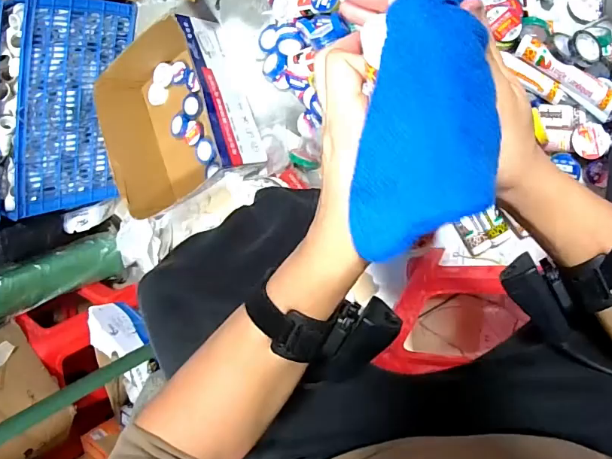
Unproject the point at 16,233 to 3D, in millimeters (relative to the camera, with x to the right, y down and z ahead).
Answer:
(-919, -13, 1266)

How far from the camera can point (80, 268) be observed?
4.725 feet

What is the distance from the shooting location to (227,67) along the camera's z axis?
1.15 meters

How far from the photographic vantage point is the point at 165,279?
2.143 ft

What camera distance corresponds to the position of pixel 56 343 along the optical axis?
1.28 metres

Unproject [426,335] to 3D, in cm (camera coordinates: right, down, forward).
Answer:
(27.8, 24.2, 103.0)

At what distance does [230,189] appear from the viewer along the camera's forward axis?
4.122ft

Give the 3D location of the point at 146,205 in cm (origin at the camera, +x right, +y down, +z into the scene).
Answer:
(-44.3, -7.3, 123.9)

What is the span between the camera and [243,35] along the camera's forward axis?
1174 millimetres

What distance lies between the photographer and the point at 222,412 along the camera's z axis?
0.31 m

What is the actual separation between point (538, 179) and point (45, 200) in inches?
54.46

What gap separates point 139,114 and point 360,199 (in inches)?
49.56

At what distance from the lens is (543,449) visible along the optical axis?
0.25 m

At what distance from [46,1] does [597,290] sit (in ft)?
4.75

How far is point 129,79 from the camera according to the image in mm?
1284
